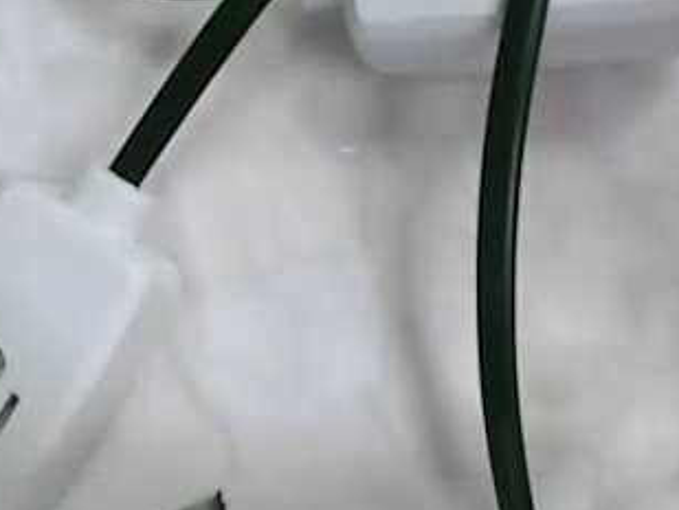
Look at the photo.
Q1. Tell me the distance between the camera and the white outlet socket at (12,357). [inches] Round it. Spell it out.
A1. Five inches

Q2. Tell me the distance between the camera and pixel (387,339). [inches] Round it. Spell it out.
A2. Five inches

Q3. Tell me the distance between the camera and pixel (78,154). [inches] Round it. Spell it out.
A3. Six inches

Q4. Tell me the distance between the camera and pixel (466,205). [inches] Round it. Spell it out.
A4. Five inches

